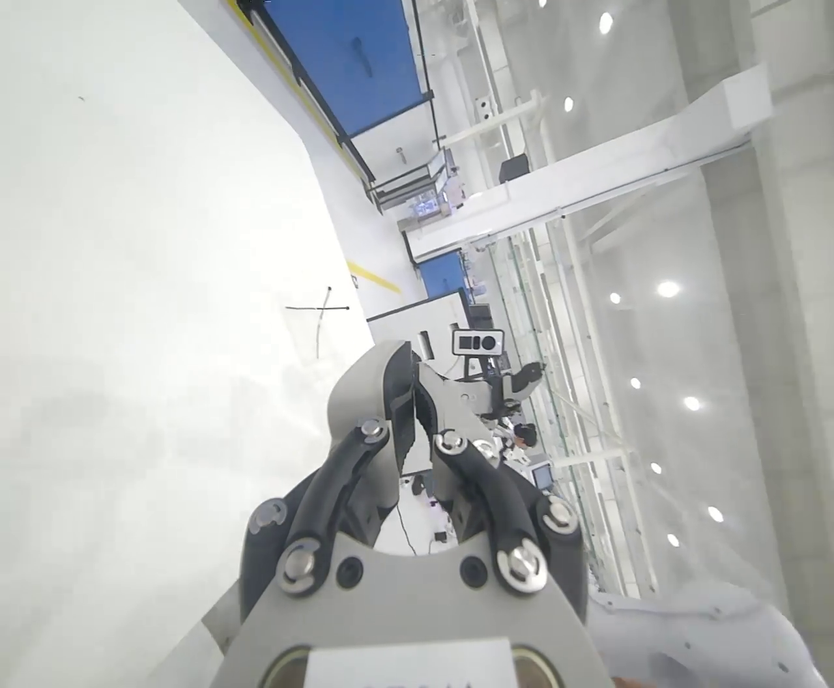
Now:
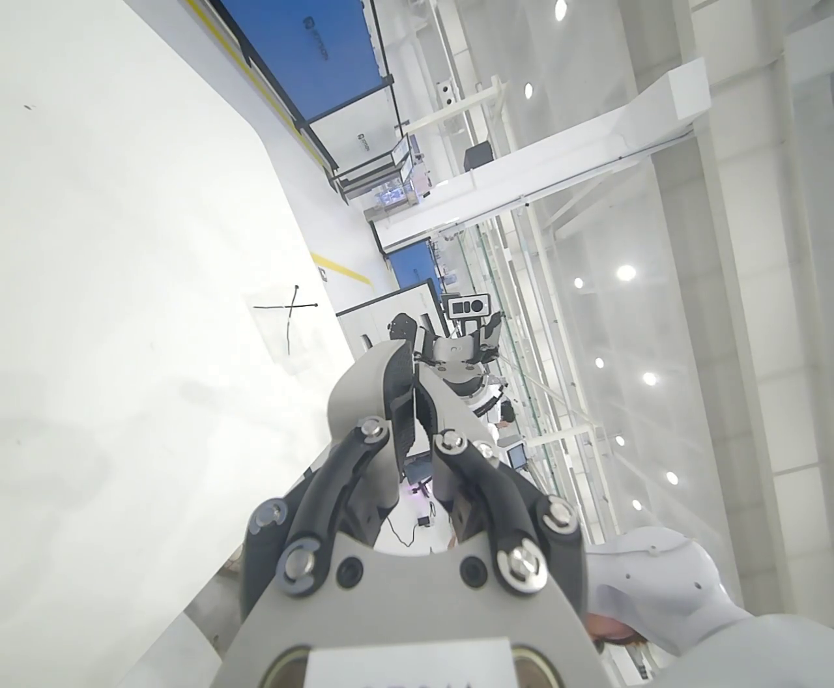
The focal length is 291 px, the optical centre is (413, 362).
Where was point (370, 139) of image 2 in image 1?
[407, 153]
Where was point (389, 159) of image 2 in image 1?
[425, 171]
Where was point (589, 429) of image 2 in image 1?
[622, 453]
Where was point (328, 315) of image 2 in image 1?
[359, 320]
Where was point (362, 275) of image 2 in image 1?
[392, 283]
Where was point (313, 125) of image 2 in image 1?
[354, 139]
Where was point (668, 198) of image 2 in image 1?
[719, 212]
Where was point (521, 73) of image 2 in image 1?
[561, 87]
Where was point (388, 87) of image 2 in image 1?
[428, 102]
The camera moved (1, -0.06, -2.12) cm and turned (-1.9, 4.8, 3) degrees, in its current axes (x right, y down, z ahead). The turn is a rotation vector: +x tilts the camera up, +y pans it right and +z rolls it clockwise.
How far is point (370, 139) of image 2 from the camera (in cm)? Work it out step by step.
In image 1: (407, 153)
Lens distortion: small
With the camera's turn undone = (407, 153) rotated by (1.9, -4.8, -3) degrees = (370, 138)
Parallax in y = 138 - 139 = -1 px, too small to triangulate
Depth by eye ≈ 299.6 cm
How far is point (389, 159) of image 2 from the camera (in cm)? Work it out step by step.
In image 1: (425, 171)
Lens distortion: small
With the camera's turn undone = (425, 171) rotated by (1.9, -4.8, -3) degrees = (390, 157)
Parallax in y = 157 - 159 = -2 px, too small to triangulate
Depth by eye ≈ 327.1 cm
